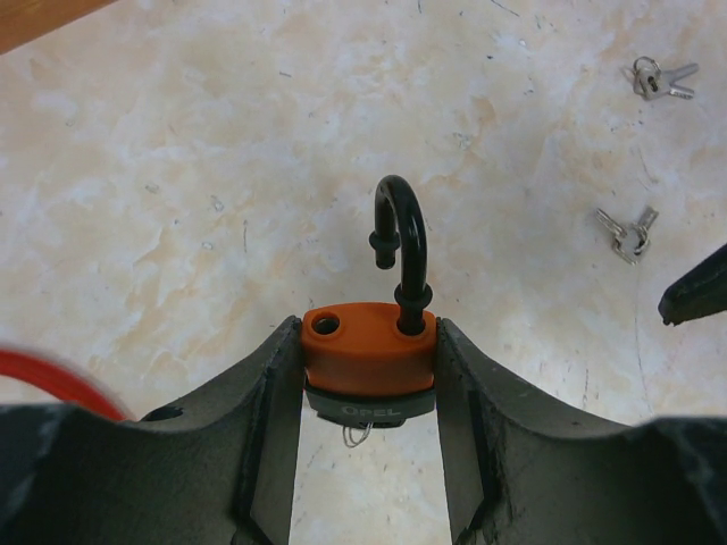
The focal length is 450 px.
Query: Can you tell how far the spot at 270,377 is from the camera? [centimetres] Leave out the unit.
Result: 9.5
Query: For this photo, is the spot at 68,187 or the spot at 419,229 closer to the camera?
Result: spot at 419,229
Query: In this picture, how far from the camera is the spot at 598,193? [centimetres] Leave out the unit.
Result: 28.2
Query: Compare the depth of the spot at 111,319 and the spot at 351,395; which is closer to the camera?
Result: spot at 351,395
Query: From where this photo was taken, how far away is the spot at 498,369? [centimetres] Leave out the unit.
Result: 9.9
Query: Find the distance between the spot at 351,395 and the spot at 111,319. [centimetres] Leave out the unit.
Result: 17.3
